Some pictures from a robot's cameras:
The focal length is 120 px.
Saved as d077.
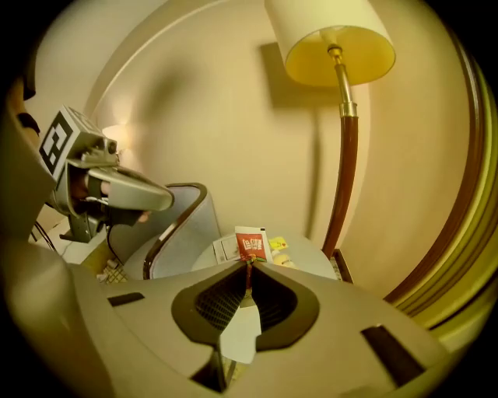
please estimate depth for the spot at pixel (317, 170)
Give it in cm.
63.5 centimetres or so.
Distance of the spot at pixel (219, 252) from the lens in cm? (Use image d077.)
Approximately 42.3 centimetres.
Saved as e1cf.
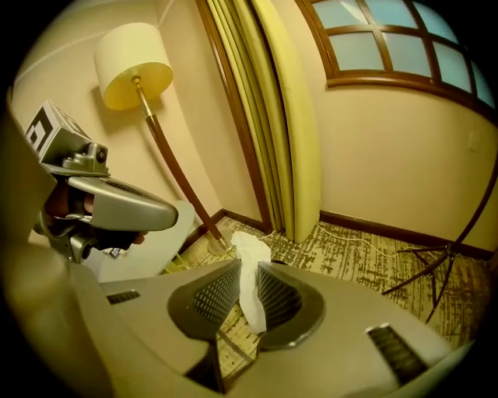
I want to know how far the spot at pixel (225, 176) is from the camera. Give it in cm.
Maybe 89.8 centimetres.
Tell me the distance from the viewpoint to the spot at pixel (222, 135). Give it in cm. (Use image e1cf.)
About 66.1 centimetres from the camera.
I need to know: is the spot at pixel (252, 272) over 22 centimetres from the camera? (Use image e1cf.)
No
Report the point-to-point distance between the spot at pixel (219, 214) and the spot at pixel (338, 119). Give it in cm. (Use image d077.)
Just about 102.1 centimetres.
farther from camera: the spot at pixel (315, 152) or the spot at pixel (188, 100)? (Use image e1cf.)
It's the spot at pixel (188, 100).
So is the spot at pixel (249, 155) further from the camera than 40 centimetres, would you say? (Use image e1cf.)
Yes
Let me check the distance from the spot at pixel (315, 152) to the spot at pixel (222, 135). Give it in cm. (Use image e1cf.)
That's roughly 55.3 centimetres.
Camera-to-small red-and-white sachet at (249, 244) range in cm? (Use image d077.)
I'd estimate 11.7 centimetres.
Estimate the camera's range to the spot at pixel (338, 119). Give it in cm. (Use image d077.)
Somewhere near 47.1 centimetres.
